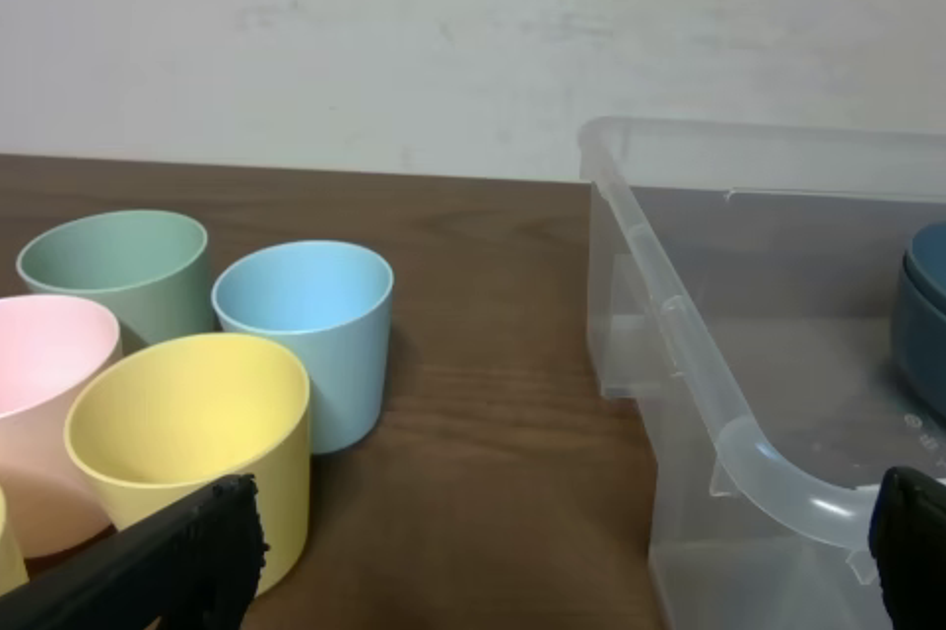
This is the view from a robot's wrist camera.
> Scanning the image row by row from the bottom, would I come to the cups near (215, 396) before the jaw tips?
no
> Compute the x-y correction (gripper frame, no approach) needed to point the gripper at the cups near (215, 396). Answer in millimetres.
left: 137 mm, down: 85 mm
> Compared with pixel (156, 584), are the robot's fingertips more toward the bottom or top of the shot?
top
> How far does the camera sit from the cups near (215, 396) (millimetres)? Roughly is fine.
259 mm
